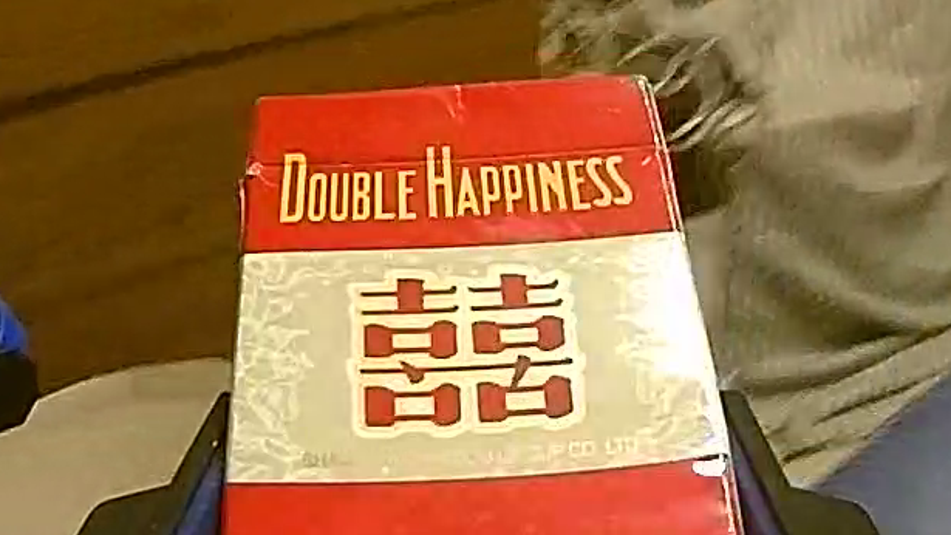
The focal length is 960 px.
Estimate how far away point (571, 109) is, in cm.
12.6
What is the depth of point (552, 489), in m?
0.097
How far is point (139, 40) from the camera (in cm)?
69.0
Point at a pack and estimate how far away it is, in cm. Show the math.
Position in the image: (472, 432)
Edges: (230, 445), (720, 410)
Size in pixels = √((720 − 230)² + (445 − 410)²) = 491 px
Real size ≈ 5.4 cm
Depth = focal length × real size / size in pixels = 960 × 5.4 / 491 = 10.6 cm
